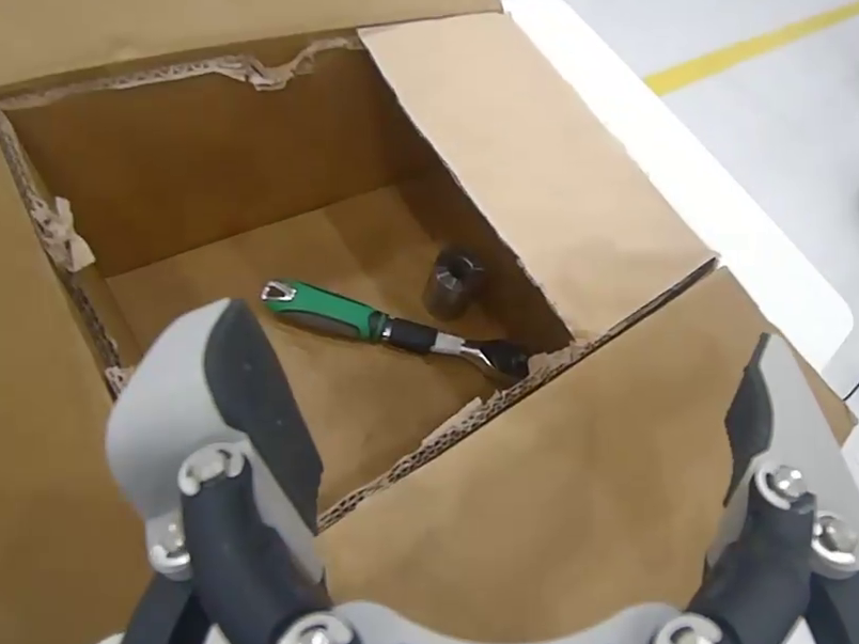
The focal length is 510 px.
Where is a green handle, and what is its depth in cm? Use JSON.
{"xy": [325, 312], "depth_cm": 35.0}
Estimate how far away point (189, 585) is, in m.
0.073
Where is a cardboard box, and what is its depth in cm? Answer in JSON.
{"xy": [239, 178], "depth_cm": 33.3}
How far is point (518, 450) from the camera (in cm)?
21.3
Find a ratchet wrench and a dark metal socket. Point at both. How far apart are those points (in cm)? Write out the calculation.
Ratchet wrench: pixel (389, 328), depth ≈ 36.8 cm
Dark metal socket: pixel (456, 281), depth ≈ 37.5 cm
Difference in the image plane ≈ 5.9 cm
Depth difference = 37.5 - 36.8 = 0.7 cm
Total distance = √(difference in the image plane² + depth difference²) = √(5.9² + 0.7²) = 5.9 cm
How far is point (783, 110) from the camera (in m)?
2.082
